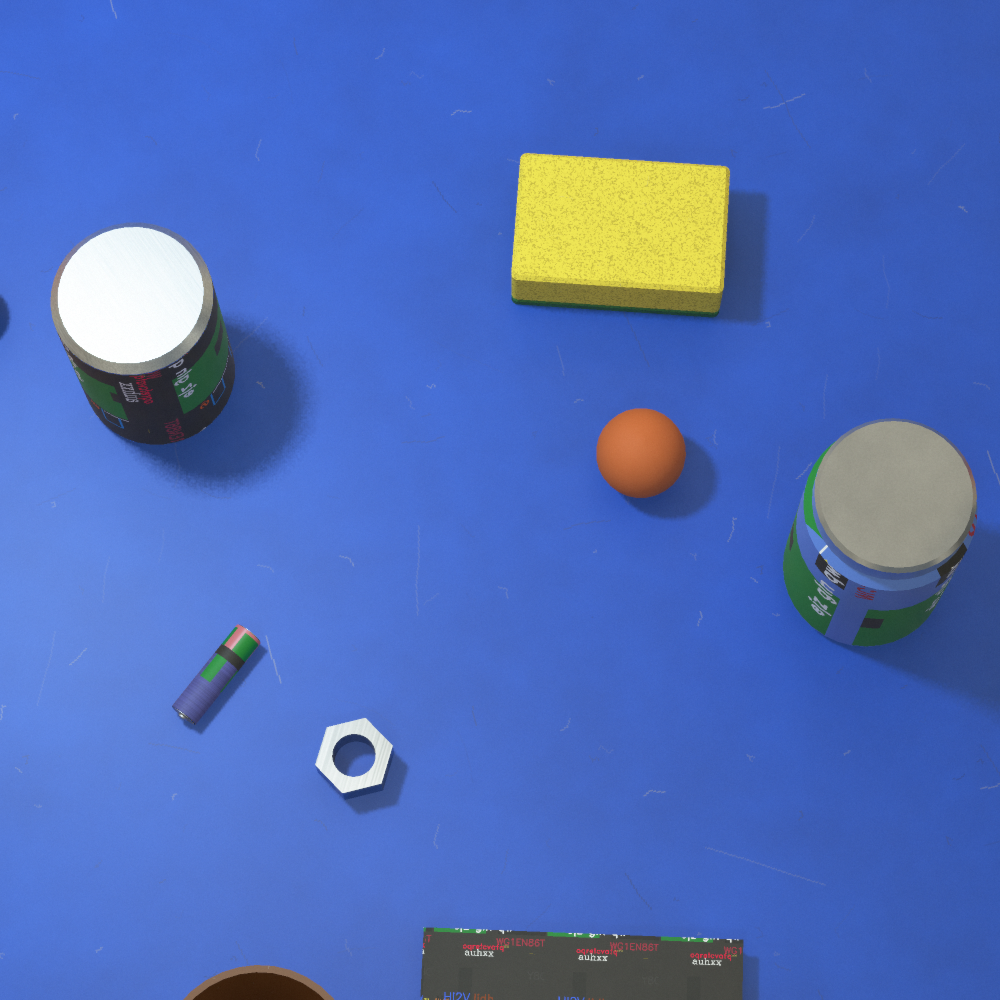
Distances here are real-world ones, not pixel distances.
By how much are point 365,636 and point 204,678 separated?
7.9 cm

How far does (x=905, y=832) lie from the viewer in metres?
1.304

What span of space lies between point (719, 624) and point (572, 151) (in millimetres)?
254

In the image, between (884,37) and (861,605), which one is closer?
(861,605)

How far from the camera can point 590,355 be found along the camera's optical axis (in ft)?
4.508

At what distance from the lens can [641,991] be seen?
1271 millimetres

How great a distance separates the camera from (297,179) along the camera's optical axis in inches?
55.22

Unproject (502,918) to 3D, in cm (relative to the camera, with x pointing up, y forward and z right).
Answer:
(-19.3, 129.4, 0.1)

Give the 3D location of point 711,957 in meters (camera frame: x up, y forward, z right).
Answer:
(-0.208, 1.275, 0.096)

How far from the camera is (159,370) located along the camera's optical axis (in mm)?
1263

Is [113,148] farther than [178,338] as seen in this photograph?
Yes

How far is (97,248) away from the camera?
4.180 ft

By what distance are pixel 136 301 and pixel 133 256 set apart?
0.022 metres

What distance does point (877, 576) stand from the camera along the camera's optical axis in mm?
1220

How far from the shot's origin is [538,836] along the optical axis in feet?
4.282

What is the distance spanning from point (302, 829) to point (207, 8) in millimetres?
427

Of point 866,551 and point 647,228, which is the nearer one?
point 866,551
